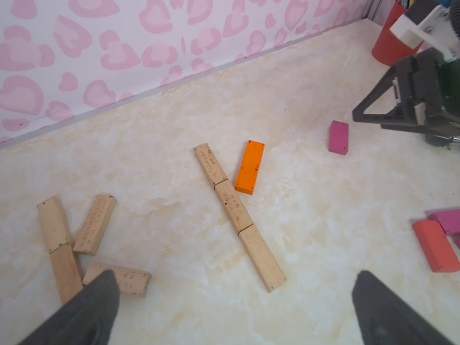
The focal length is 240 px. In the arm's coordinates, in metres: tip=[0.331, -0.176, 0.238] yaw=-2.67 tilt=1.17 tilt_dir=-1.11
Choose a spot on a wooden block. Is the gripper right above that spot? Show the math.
Wooden block: pixel (87, 244)
Going straight down, the gripper lands at: (231, 334)
Offset right in the picture ≈ -0.186 m
Offset up in the picture ≈ 0.088 m
Picture right, in the arm's axes = (cos(yaw), sin(yaw)) = (cos(-2.67), sin(-2.67)) = (-0.891, -0.454)
Picture up, in the arm's axes = (-sin(yaw), cos(yaw)) = (0.454, -0.891)
Move = offset right × picture right + offset up × picture up = -0.186 × (-0.891, -0.454) + 0.088 × (0.454, -0.891) = (0.206, 0.006) m
New position = tip + move = (0.331, -0.176) + (0.206, 0.006) = (0.537, -0.170) m
Distance to move = √(0.206² + 0.006²) = 0.206 m
Lined up (within 0.02 m)? 0.206 ≥ 0.02, so no
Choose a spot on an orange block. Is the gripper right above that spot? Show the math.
Orange block: pixel (246, 180)
Going straight down, the gripper lands at: (231, 334)
Offset right in the picture ≈ 0.023 m
Offset up in the picture ≈ 0.179 m
Picture right, in the arm's axes = (cos(yaw), sin(yaw)) = (cos(-2.67), sin(-2.67)) = (-0.891, -0.454)
Picture up, in the arm's axes = (-sin(yaw), cos(yaw)) = (0.454, -0.891)
Move = offset right × picture right + offset up × picture up = 0.023 × (-0.891, -0.454) + 0.179 × (0.454, -0.891) = (0.061, -0.170) m
New position = tip + move = (0.331, -0.176) + (0.061, -0.170) = (0.392, -0.346) m
Distance to move = √(0.061² + (-0.170)²) = 0.181 m
Lined up (within 0.02 m)? 0.181 ≥ 0.02, so no
